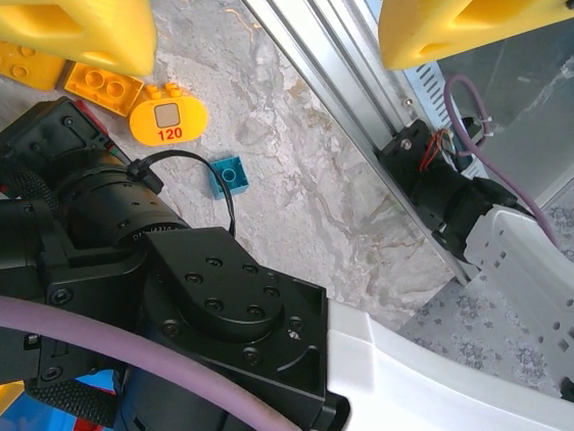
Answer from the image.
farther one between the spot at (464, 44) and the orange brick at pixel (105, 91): the orange brick at pixel (105, 91)
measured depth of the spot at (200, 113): 0.327 metres
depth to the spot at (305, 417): 0.116 metres
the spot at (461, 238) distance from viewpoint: 0.448 metres
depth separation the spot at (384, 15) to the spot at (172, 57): 0.232 metres
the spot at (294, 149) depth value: 0.426 metres
